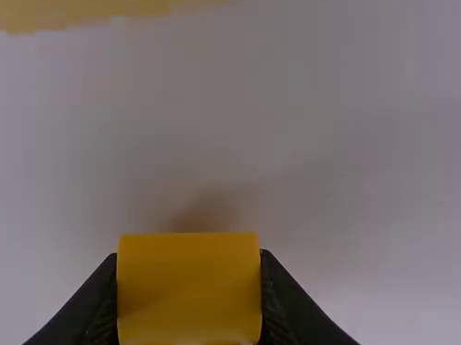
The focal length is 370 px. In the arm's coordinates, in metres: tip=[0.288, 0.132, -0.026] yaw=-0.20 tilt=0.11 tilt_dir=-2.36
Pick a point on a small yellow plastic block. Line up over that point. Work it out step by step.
Small yellow plastic block: at (189, 294)
Going straight down, the gripper lands at: (188, 272)
Offset right in the image ~ 0.001 m
Offset up in the image ~ 0.010 m (measured in the arm's xy plane; from this camera angle, the point appears below the landing spot)
Image right, in the arm's axes = (cos(yaw), sin(yaw)) = (cos(-0.20), sin(-0.20)) = (0.980, -0.199)
Image up, in the arm's axes = (-sin(yaw), cos(yaw)) = (0.199, 0.980)
Move = offset right * image right + offset up * image up = 0.001 * (0.980, -0.199) + 0.010 * (0.199, 0.980) = (0.003, 0.010) m
New position = tip + move = (0.288, 0.132) + (0.003, 0.010) = (0.291, 0.142) m
Distance to move = sqrt(0.003**2 + 0.010**2) = 0.010 m
Already lined up (within 0.02 m)? 0.010 < 0.02, so yes
